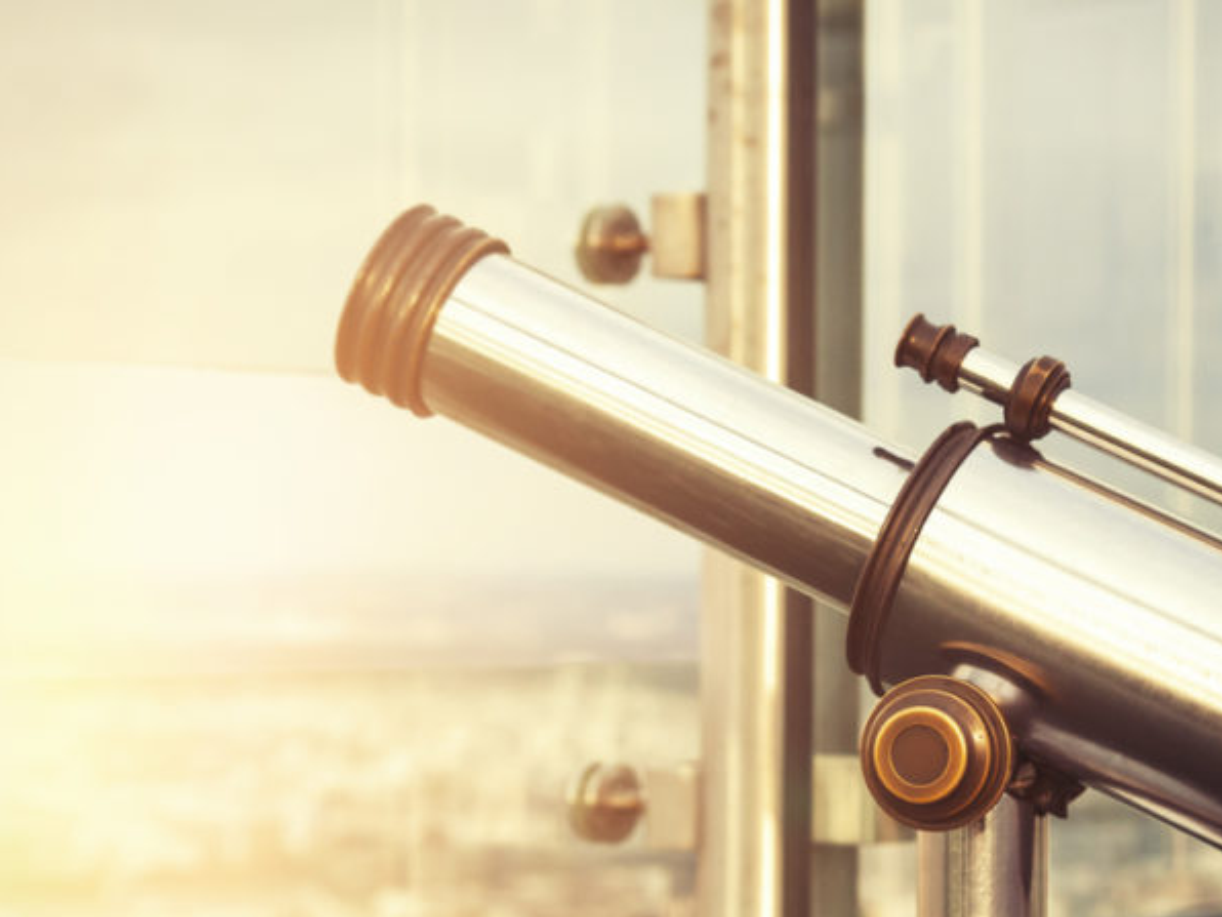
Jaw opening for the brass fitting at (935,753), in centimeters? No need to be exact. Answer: About 8 centimeters
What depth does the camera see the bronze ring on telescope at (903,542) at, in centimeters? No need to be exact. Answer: About 195 centimeters
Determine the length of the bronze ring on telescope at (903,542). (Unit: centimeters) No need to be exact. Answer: About 15 centimeters
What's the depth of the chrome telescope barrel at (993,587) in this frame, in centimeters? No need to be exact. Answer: About 194 centimeters
